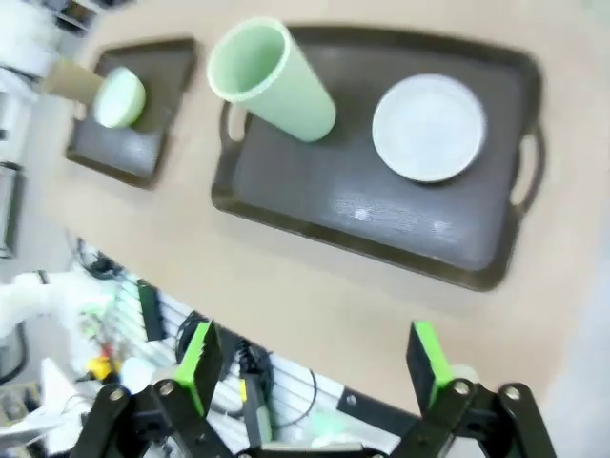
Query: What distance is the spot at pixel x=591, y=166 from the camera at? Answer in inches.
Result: 11.7
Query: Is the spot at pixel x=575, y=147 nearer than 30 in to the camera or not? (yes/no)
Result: Yes.
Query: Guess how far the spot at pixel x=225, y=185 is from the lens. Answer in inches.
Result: 18.9
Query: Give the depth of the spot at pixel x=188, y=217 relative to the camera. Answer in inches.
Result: 20.6
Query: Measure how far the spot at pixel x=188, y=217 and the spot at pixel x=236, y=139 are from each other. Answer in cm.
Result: 14.3
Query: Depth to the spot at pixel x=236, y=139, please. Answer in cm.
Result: 49.1
